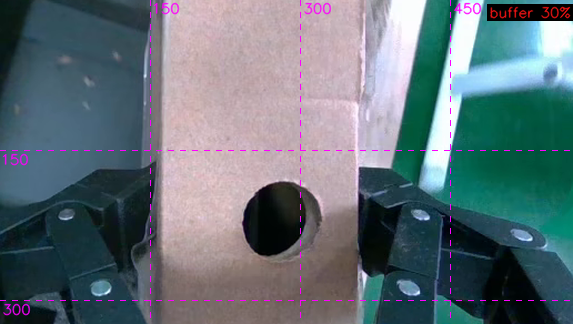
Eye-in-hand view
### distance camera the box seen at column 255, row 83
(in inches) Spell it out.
Five inches

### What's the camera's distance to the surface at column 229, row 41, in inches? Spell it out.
Five inches

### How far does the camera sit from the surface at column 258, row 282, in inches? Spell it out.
Five inches

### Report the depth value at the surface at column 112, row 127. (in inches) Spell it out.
Eighteen inches

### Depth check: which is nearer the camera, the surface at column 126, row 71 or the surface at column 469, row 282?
The surface at column 469, row 282

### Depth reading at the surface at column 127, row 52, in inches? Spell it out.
Eighteen inches

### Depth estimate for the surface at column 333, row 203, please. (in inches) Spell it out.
Five inches

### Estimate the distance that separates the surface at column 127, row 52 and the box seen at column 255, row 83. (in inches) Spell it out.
Fifteen inches

